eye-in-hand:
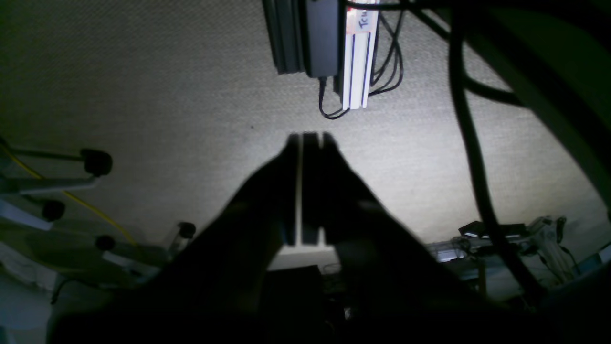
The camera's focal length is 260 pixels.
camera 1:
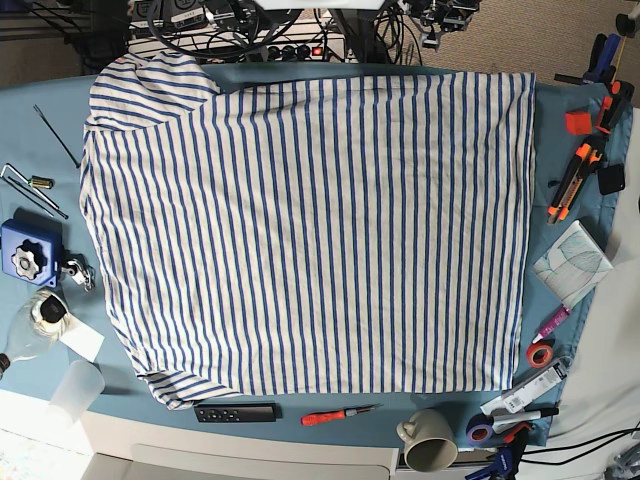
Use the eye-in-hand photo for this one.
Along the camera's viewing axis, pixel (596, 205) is 1.331 metres out.
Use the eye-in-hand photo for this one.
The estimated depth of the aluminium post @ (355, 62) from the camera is 0.536 metres.
